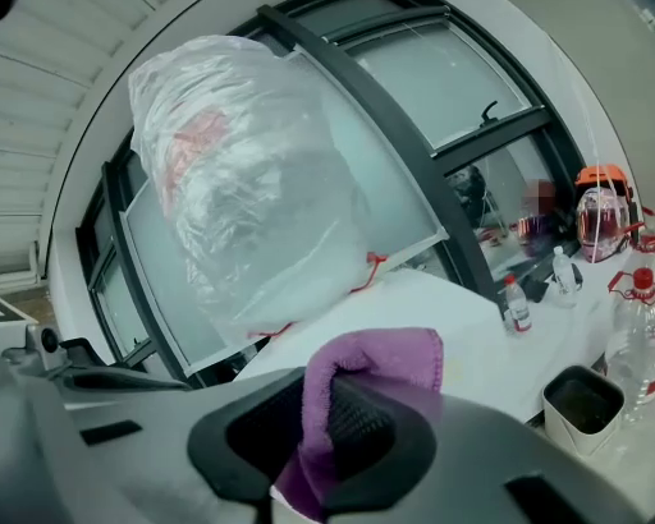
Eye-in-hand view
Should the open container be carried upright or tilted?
Upright
Given the spot at column 395, row 208 and the spot at column 159, row 257, return the one closer to the camera.
The spot at column 395, row 208 is nearer the lens.
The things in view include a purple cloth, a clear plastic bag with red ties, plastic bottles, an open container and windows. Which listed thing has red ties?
Bag
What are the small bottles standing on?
They are standing on a white surface beside the window.
Estimate, in the real 3D scene, the distance from the cloth at column 403, row 354 to the spot at column 159, row 257.
Estimated: 137.7 cm.
Which one is closer to the lens, the cloth at column 403, row 354 or the spot at column 472, row 180, in this image?
The cloth at column 403, row 354.
